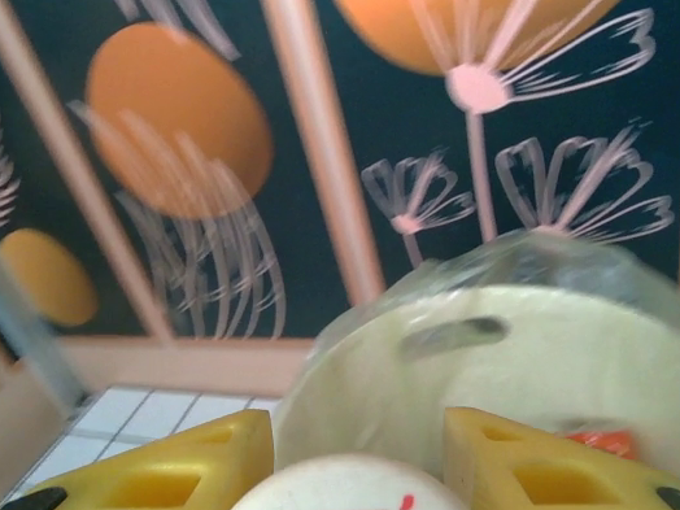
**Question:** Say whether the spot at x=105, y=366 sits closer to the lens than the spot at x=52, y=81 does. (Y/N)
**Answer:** N

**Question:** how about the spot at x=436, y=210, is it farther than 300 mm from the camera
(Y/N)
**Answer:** Y

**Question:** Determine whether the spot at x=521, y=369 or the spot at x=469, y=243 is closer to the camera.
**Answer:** The spot at x=521, y=369 is closer to the camera.

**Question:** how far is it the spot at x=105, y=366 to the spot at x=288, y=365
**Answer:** Around 362 mm.

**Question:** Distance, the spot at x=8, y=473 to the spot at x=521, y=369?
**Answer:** 830 mm

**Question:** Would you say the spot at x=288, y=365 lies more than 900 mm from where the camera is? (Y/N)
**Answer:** N

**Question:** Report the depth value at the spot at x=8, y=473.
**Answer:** Maybe 822 mm.

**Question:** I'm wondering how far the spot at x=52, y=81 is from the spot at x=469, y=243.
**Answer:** Best guess: 513 mm.

